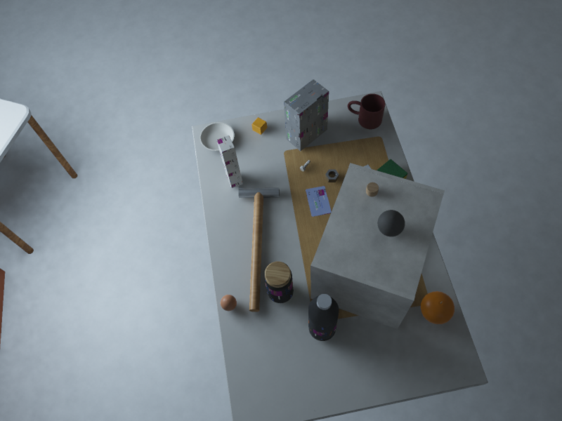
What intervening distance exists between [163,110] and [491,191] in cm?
152.4

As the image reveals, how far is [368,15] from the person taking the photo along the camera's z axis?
2.67m

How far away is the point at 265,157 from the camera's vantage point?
1.47 metres

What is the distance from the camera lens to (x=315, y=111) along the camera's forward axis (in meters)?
1.38

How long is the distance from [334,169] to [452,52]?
1.46 metres

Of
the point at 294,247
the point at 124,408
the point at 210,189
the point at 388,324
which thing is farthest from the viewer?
the point at 124,408

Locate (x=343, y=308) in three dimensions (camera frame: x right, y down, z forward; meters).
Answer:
(0.150, 0.237, 1.242)

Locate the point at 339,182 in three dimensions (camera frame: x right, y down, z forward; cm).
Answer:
(16.2, -7.7, 141.9)

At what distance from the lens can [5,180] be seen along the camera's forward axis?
2307 mm

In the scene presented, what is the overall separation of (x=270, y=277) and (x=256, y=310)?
129 mm

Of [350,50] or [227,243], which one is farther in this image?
[350,50]

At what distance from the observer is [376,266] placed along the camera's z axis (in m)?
1.07

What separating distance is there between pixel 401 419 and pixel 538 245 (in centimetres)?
87.7

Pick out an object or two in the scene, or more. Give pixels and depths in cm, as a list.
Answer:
- cylinder [371, 189]: 112.8 cm
- cube [259, 125]: 148.4 cm
- ball [228, 302]: 123.7 cm
- card [318, 201]: 139.4 cm

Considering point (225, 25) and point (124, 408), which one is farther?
point (225, 25)

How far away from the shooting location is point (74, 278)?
2.07 m

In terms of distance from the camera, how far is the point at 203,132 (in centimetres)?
150.2

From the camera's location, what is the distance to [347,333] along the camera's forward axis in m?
1.23
